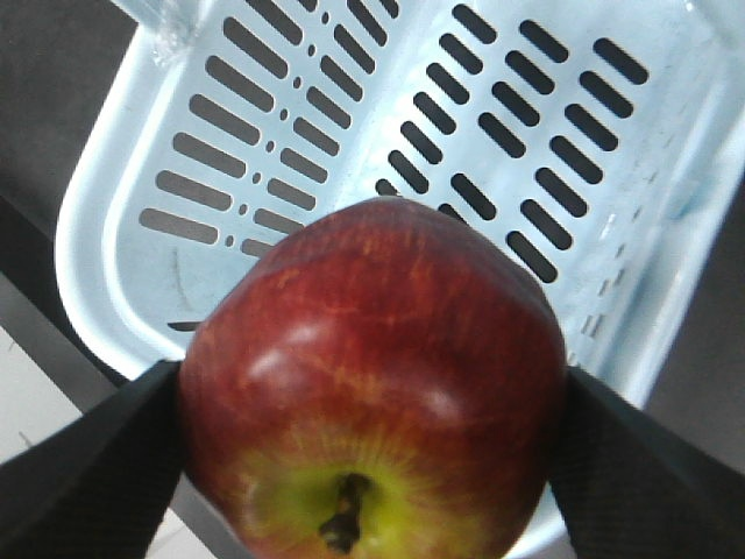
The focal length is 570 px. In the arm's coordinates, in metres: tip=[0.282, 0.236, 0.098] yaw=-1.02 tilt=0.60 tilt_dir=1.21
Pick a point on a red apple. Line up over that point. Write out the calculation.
Red apple: pixel (373, 373)
Going straight down, the gripper lands at: (376, 411)
Offset right in the image ≈ 0.010 m
Offset up in the image ≈ 0.010 m
Image right, in the arm's axes = (cos(yaw), sin(yaw)) = (cos(-1.02), sin(-1.02)) = (0.523, -0.852)
Image up, in the arm's axes = (-sin(yaw), cos(yaw)) = (0.852, 0.523)
Move = offset right × image right + offset up × image up = 0.010 × (0.523, -0.852) + 0.010 × (0.852, 0.523) = (0.014, -0.003) m
Target = tip + move = (0.282, 0.236) + (0.014, -0.003) = (0.296, 0.233) m
Distance to move = √(0.014² + (-0.003)²) = 0.014 m
Lined up before the move (within 0.02 m)? 0.014 < 0.02, so yes
